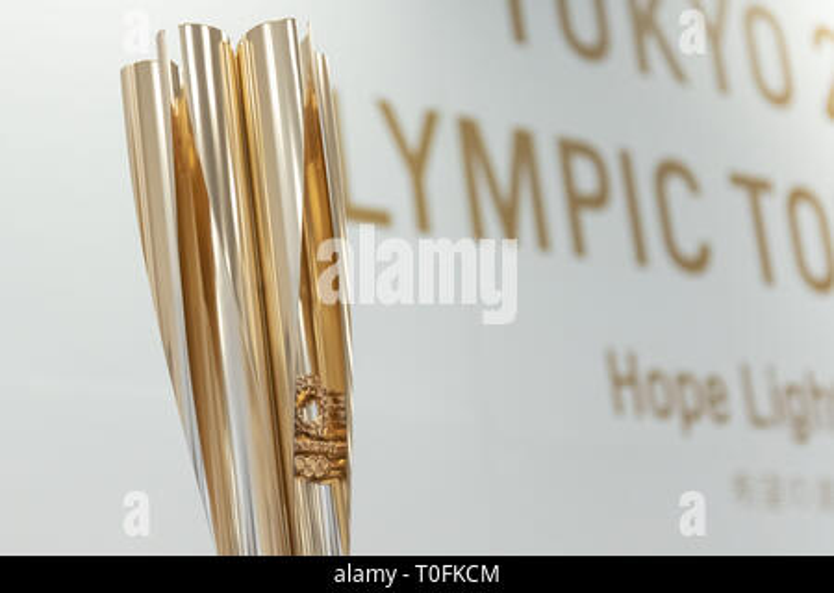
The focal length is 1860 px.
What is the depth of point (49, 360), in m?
1.252
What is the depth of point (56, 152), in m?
1.287
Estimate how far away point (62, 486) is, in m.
1.233
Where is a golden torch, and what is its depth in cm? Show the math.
Location: (249, 278)
Opposite edges: (215, 30), (286, 553)
Size in the image = sqrt((286 - 215)^2 + (553 - 30)^2) = 528 px
Real size ≈ 28.0 cm
Depth = focal length * real size / size in the image = 1860 * 28.0 / 528 = 98.6 cm
